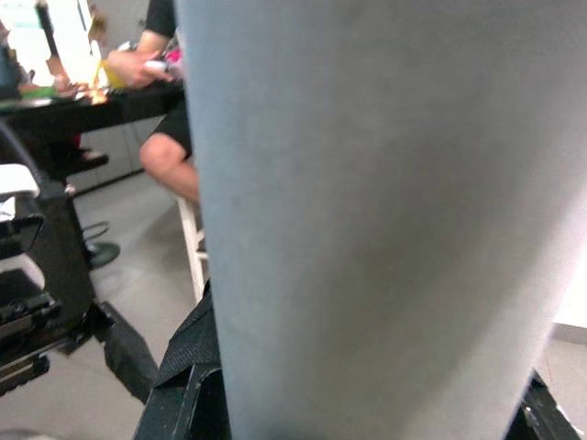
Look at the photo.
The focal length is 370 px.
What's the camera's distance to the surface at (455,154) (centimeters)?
~4.5 centimeters.

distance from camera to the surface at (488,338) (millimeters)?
~54 millimeters.

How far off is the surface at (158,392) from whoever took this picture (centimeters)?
~6.3 centimeters.

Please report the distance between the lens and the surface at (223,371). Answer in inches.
~2.5 inches.

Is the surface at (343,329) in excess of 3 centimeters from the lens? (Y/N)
Y.

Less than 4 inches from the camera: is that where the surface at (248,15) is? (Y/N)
Y.

